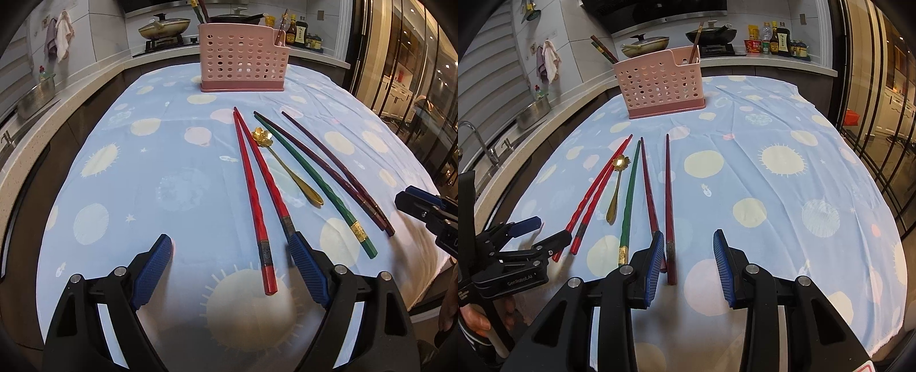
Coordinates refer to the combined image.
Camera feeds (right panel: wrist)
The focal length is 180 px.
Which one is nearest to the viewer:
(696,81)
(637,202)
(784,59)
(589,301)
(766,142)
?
(589,301)

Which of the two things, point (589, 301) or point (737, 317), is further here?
point (737, 317)

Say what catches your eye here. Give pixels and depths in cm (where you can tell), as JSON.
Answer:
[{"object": "blue dotted tablecloth", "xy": [773, 178], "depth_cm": 19.2}, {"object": "steel bowl", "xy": [533, 110]}, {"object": "sink", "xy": [504, 153]}, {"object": "green chopstick", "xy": [629, 194], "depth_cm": 20.7}, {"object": "pink perforated holder", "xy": [661, 83], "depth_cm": 31.6}, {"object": "gold flower-head spoon", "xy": [617, 188], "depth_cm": 22.2}]

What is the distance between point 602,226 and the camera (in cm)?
18.3

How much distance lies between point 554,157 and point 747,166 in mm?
435

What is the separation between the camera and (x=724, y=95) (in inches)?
15.71

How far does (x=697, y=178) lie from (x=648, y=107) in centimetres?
25.0

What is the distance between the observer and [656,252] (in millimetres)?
100

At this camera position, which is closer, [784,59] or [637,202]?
[637,202]

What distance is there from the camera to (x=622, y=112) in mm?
429

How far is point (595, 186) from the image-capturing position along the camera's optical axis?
9.15 inches

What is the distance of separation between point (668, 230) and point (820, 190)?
178 mm

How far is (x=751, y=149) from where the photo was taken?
23.2 centimetres

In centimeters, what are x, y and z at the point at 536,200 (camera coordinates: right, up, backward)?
(-28.9, -1.4, -24.5)

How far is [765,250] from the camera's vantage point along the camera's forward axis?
0.137 m

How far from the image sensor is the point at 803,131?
0.250m

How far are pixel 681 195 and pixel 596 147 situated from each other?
0.235 metres

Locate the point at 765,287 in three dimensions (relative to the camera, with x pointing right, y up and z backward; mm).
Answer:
(34, -41, -64)
